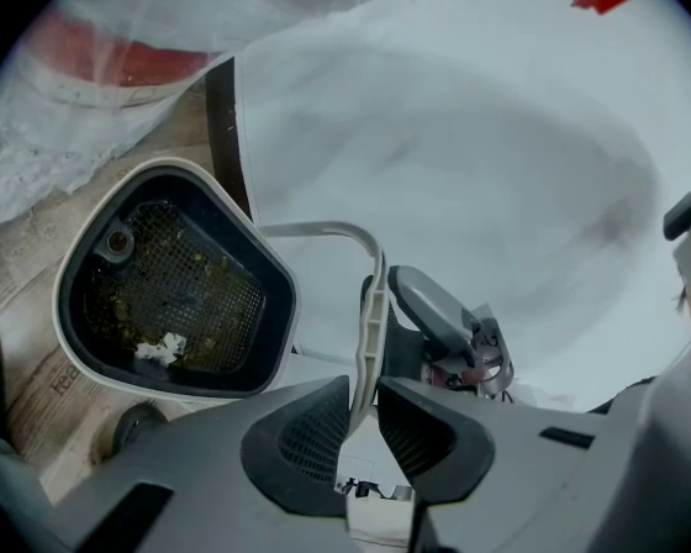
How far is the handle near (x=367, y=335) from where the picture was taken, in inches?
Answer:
~4.5 in.
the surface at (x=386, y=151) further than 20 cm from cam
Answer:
Yep.
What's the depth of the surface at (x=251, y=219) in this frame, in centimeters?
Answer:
~36.2 cm.
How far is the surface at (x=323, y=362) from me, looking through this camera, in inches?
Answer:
~22.8 in.
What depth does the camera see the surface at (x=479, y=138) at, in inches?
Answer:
~7.7 in.
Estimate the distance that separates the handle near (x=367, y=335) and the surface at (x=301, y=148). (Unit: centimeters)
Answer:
~31.2 cm.
